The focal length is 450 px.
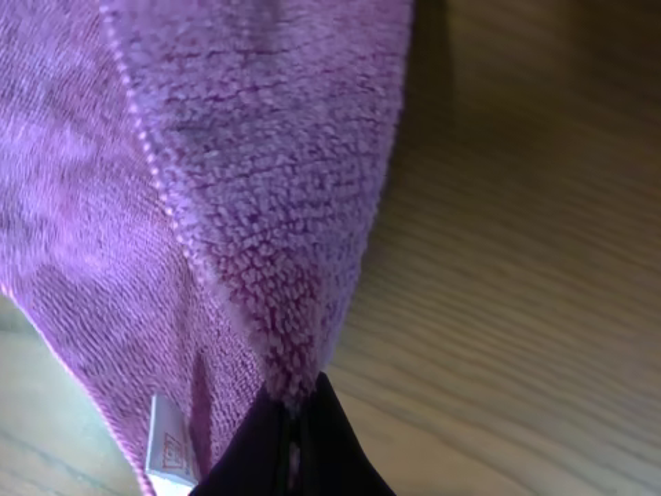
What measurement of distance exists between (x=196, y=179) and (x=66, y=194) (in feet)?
0.190

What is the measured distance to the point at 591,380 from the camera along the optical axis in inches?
7.13

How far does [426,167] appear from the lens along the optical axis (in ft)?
0.515

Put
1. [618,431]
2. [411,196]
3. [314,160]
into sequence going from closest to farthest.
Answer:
[314,160]
[411,196]
[618,431]

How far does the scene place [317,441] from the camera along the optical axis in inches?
2.77

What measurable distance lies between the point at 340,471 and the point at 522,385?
0.141m

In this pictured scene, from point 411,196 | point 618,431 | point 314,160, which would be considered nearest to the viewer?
point 314,160

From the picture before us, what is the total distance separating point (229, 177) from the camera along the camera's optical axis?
123 mm

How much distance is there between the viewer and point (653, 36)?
148 mm

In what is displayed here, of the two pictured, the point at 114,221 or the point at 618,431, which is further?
the point at 618,431

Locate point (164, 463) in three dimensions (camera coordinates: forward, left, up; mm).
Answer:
(168, 64, -84)

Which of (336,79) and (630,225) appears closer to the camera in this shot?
(336,79)

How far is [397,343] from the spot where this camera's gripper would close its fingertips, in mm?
87

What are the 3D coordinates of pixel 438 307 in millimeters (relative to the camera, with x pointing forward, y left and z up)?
(171, -40, -22)

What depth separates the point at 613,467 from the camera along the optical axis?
192mm

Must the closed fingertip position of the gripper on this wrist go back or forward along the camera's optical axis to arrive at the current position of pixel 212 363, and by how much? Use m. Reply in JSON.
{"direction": "forward", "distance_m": 0.062}

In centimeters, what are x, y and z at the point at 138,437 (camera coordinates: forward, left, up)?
(17.1, 7.6, -7.5)

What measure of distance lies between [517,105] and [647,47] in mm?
42

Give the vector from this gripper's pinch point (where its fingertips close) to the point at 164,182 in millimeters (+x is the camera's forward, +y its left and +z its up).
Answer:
(46, 46, 56)

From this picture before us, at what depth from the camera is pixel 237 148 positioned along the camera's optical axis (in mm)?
135

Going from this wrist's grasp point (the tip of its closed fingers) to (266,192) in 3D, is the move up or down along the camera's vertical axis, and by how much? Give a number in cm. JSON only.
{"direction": "up", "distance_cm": 5.0}

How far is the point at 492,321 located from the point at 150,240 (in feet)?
0.421

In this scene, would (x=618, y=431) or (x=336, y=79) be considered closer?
(x=336, y=79)

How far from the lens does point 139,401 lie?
16.4cm

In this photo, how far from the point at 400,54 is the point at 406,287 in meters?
0.080

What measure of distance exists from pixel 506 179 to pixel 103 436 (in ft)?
0.624

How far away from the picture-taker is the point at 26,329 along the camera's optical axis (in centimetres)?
16.9
